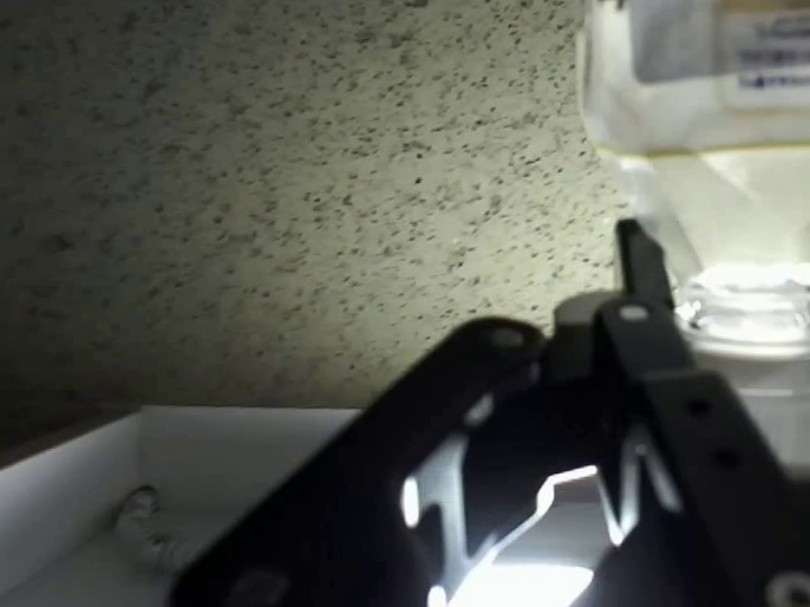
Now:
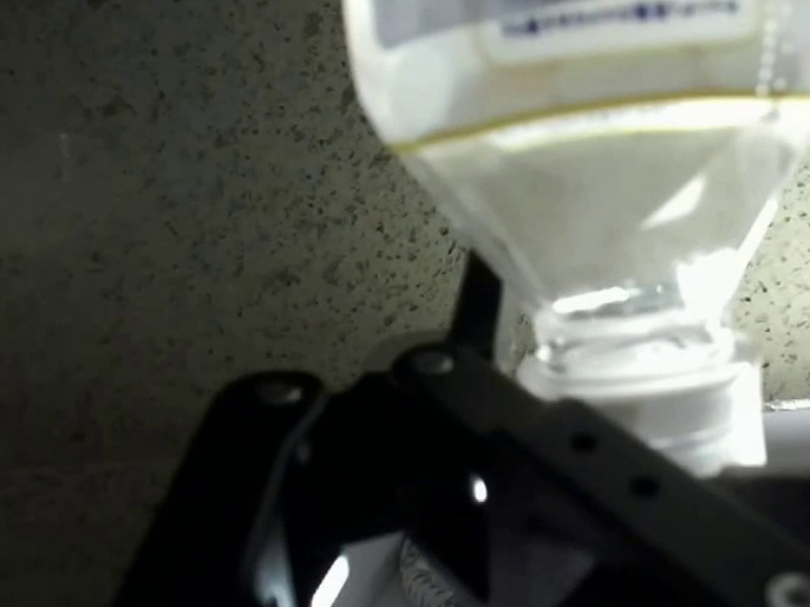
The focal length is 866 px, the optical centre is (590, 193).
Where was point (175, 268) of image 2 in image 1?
out of view
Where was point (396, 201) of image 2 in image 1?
[178, 186]
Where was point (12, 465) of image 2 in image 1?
out of view
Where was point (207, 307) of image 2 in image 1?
out of view
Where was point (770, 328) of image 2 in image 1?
hidden
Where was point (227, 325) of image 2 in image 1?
out of view
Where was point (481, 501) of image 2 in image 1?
on the gripper
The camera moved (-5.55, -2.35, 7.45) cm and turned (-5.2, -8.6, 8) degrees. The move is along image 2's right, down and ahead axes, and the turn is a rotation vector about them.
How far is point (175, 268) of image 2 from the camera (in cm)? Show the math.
In image 1: out of view, so can't triangulate
Estimated depth ~ 41.8 cm
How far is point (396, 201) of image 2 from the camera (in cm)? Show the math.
In image 1: (178, 186)
Lens distortion: small
Corrected for the turn = (178, 186) rotated by (5.2, 8.6, -8) degrees = (324, 156)
Parallax in x = 324 - 396 = -72 px
Pixels from centre = 324 - 590 = -266 px
Depth = (focal length * move right - pixels from centre * move ahead) / parallax = (866 * (-5.55) - (-266) * 7.45) / (-72) = (-4806.3 - (-1981.7)) / (-72) = -2824.6 / (-72) = 39.2 cm
